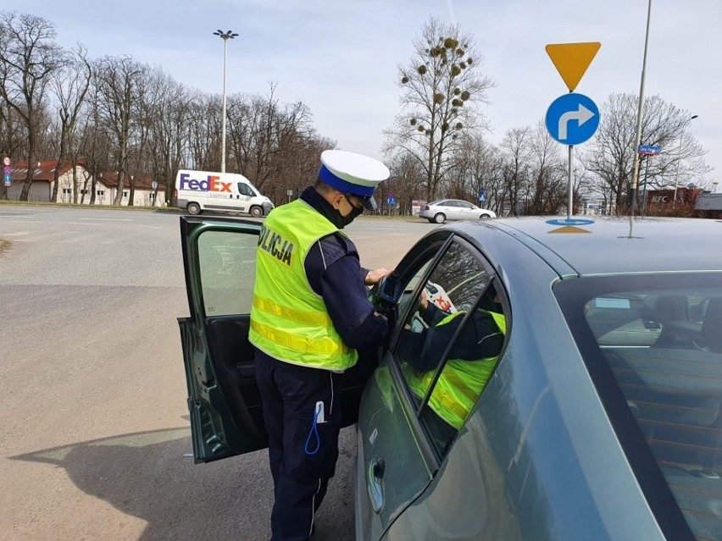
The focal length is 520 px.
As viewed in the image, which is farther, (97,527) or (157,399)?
(157,399)

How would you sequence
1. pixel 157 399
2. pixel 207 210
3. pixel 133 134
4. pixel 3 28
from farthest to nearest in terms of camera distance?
pixel 133 134 > pixel 3 28 > pixel 207 210 > pixel 157 399

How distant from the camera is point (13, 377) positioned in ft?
14.6

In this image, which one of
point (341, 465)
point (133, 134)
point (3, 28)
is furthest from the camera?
point (133, 134)

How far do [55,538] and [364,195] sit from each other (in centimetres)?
225

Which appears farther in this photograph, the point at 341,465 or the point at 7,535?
the point at 341,465

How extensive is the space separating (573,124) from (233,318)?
16.7 feet

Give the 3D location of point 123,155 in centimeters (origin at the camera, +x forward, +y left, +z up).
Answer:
(5122, 2339, 1134)

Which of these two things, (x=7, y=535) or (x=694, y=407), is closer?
(x=694, y=407)

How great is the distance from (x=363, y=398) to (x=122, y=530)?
57.2 inches

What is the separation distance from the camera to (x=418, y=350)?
197 centimetres

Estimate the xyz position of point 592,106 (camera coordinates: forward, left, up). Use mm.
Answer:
(5980, -2663, 1889)

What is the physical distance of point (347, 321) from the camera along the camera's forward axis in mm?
1985

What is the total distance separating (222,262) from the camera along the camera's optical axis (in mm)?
2732

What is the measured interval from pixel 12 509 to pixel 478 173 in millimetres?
55511

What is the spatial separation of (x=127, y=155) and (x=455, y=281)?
58.5 meters

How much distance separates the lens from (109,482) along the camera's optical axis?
9.94ft

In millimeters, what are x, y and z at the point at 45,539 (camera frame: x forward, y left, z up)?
(2527, 1533, -1308)

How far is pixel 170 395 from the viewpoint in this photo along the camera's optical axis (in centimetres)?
425

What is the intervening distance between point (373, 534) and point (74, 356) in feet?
14.7

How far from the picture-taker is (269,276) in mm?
2193

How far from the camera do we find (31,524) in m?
2.63

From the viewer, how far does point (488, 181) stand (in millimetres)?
56719
